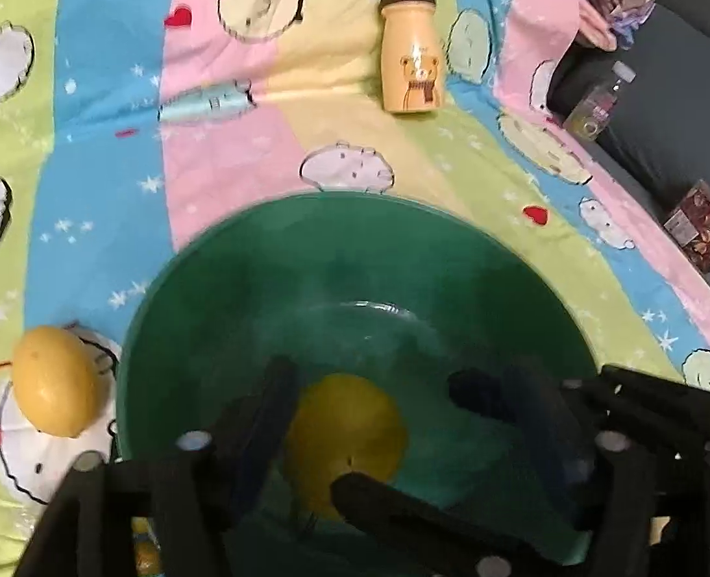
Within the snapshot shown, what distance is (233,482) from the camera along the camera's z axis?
0.238ft

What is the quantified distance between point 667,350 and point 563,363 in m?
0.230

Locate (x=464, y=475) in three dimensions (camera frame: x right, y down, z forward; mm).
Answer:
(56, 103, 194)

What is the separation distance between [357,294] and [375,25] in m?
0.329

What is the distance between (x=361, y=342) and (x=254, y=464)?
0.153m

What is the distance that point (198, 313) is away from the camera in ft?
0.589

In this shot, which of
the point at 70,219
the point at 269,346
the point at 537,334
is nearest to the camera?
the point at 537,334

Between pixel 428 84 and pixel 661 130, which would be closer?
pixel 428 84

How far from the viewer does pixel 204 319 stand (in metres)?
0.184

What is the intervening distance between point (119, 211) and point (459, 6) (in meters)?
0.467

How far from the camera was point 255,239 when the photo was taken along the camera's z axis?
193mm

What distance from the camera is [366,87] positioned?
0.429 meters

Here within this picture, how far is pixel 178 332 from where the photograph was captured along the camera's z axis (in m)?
0.167

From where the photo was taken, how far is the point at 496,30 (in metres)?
0.463

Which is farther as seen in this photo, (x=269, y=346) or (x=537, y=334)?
(x=269, y=346)

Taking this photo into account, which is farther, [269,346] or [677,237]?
[677,237]

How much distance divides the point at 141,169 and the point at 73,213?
0.069 m

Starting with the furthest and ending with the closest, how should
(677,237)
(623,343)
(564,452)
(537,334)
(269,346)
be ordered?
(677,237) → (623,343) → (269,346) → (537,334) → (564,452)

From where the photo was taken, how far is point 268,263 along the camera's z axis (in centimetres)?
20.5

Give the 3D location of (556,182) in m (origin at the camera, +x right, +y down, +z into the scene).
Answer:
(0.244, -0.128, 0.428)

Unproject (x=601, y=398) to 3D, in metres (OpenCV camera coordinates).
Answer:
(0.087, 0.042, 0.120)

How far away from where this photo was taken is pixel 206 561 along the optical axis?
1.96 inches

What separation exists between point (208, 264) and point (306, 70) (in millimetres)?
310
